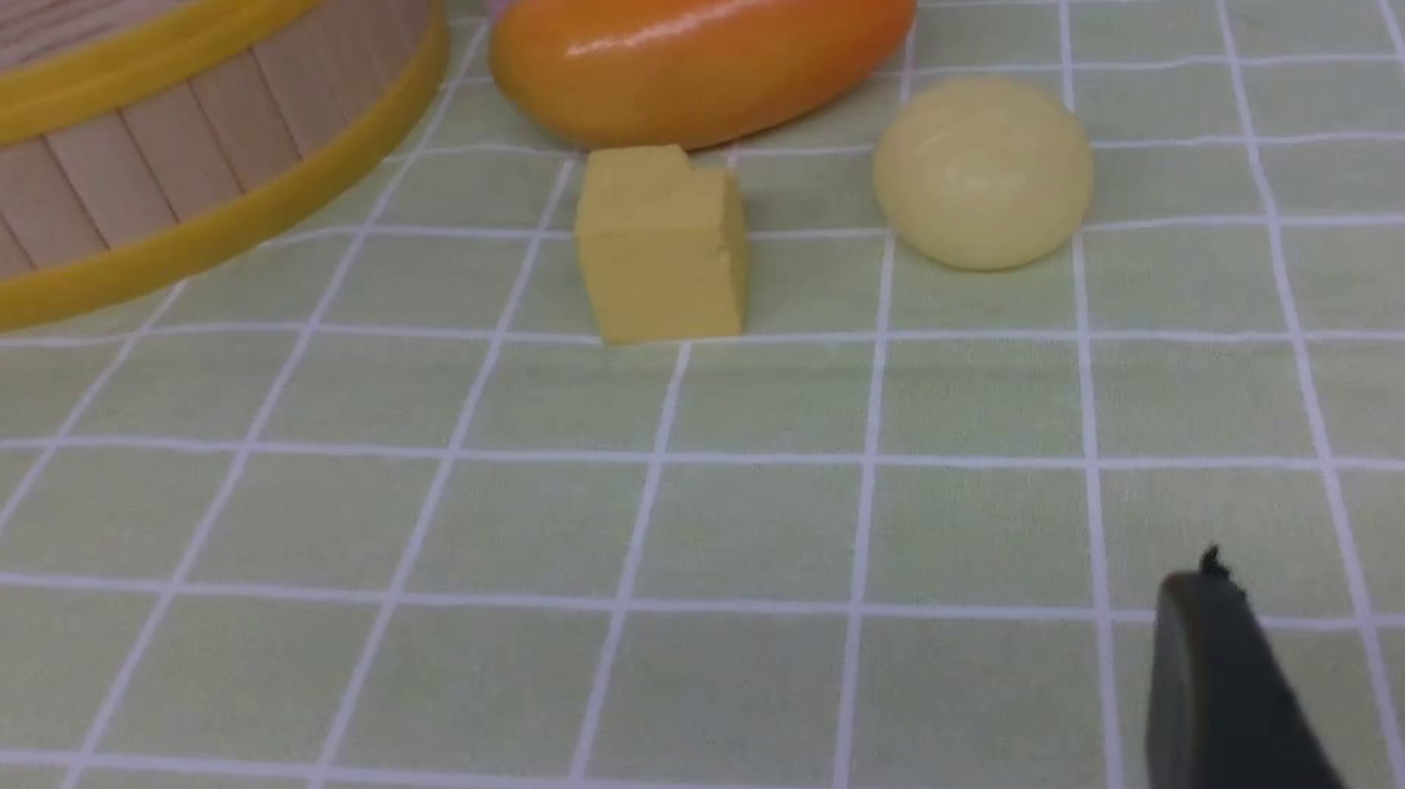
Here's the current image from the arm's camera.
The basket at [156, 21] lies at a distance from the yellow bun at [985, 150] of about 209 millimeters.
